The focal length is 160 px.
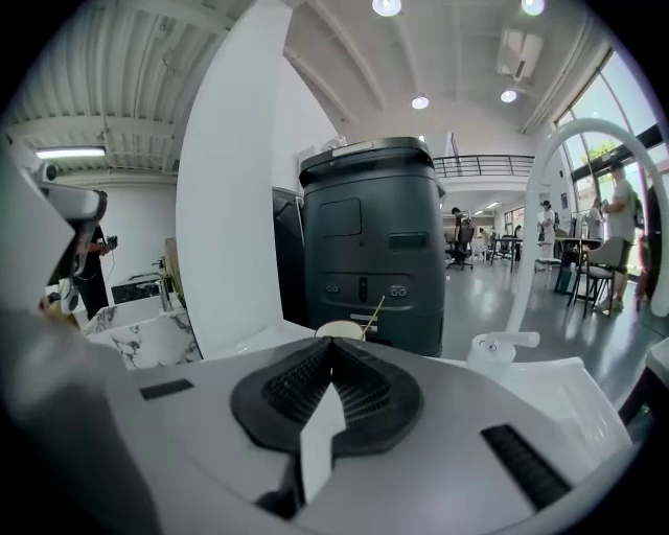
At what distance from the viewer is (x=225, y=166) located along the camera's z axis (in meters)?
0.309

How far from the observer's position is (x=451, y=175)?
157.93 inches

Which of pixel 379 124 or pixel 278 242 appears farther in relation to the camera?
pixel 379 124

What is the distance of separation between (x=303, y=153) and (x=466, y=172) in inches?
197.88

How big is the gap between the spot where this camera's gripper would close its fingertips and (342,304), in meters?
0.476

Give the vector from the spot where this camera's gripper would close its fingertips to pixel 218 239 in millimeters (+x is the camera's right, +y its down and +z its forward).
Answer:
(-263, -105, 212)

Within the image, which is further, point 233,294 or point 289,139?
point 289,139

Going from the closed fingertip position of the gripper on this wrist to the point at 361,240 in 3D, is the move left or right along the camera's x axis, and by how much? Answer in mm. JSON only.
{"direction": "right", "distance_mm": 94}

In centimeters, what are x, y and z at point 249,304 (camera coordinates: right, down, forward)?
(-23.2, 11.6, 39.0)

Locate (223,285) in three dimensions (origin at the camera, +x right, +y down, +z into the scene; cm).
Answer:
(-26.8, 5.7, 33.1)

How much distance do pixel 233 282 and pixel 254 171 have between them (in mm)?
309

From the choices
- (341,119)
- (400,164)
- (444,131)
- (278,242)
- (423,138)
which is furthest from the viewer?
(341,119)

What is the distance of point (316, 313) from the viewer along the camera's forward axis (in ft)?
2.061

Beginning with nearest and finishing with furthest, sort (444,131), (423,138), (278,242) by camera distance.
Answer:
(278,242), (444,131), (423,138)

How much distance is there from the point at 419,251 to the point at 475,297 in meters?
2.311

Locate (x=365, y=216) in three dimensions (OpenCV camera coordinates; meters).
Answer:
(0.100, -0.149, 0.502)

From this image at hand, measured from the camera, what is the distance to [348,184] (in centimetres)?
51.1

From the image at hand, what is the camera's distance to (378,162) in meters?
0.454

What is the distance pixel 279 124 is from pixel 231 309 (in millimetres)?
2079

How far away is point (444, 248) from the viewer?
1.593 ft

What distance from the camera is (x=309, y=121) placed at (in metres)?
1.887

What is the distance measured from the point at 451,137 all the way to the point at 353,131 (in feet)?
10.887

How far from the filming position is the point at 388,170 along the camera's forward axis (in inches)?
17.97

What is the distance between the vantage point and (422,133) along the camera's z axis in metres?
3.821

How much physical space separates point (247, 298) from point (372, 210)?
45.7 cm

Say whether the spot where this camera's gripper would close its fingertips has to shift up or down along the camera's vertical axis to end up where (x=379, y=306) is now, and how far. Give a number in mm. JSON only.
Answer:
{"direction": "down", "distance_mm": 99}

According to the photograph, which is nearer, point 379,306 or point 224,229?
point 224,229
